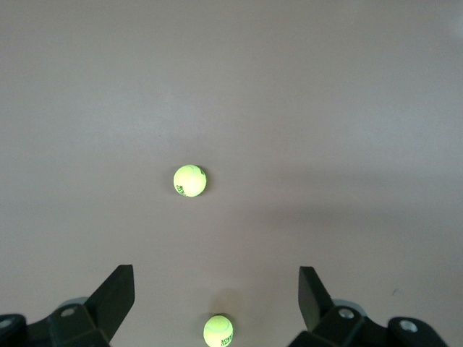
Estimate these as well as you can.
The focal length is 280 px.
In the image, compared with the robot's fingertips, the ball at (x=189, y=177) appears higher.
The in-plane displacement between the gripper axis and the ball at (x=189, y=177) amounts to 8 cm to the left and 2 cm up.
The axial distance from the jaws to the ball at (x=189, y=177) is 42 cm.
